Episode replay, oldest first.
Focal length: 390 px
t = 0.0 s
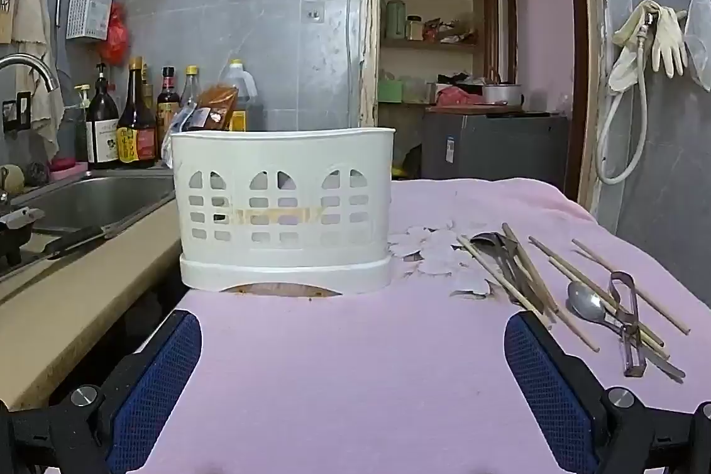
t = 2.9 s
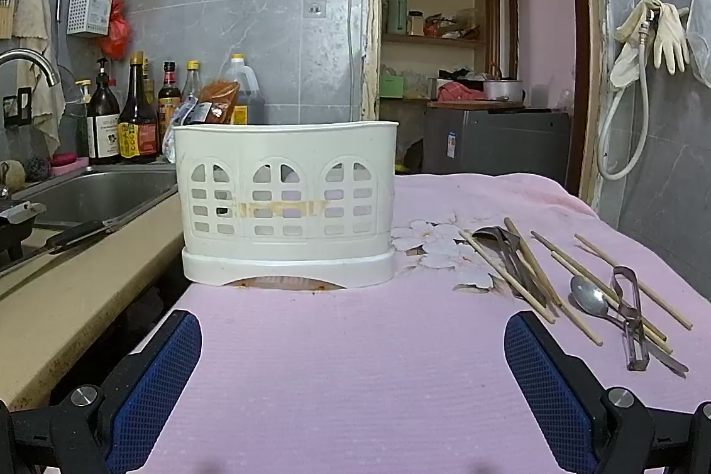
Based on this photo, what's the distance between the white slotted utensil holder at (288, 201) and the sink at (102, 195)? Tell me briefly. Roughly 67.5 centimetres in a straight line.
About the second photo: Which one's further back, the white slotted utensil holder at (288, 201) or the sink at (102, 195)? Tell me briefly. The sink is farther.
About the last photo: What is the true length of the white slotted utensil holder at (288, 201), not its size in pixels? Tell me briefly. close to 17.6 centimetres
